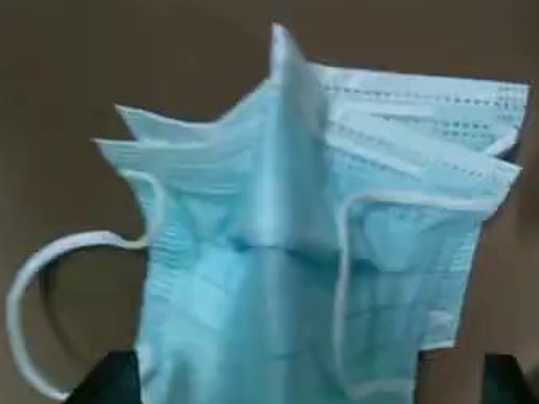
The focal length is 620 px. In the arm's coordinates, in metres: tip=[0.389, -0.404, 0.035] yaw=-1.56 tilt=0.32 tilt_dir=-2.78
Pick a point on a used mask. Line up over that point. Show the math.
Used mask: pixel (310, 232)
Spot straight below the gripper: (312, 338)
Error right in the image: about 0.001 m
Error up in the image: about 0.026 m
Image right, in the arm's axes = (cos(yaw), sin(yaw)) = (cos(-1.56), sin(-1.56)) = (0.011, -1.000)
Image up, in the arm's axes = (-sin(yaw), cos(yaw)) = (1.000, 0.011)
Move = error right * image right + error up * image up = 0.001 * (0.011, -1.000) + 0.026 * (1.000, 0.011) = (0.026, -0.001) m
Goal = tip + move = (0.389, -0.404) + (0.026, -0.001) = (0.415, -0.405) m
Length of the move = sqrt(0.026^2 + (-0.001)^2) = 0.026 m
Lined up to begin with (within 0.02 m)? 0.026 >= 0.02, so no
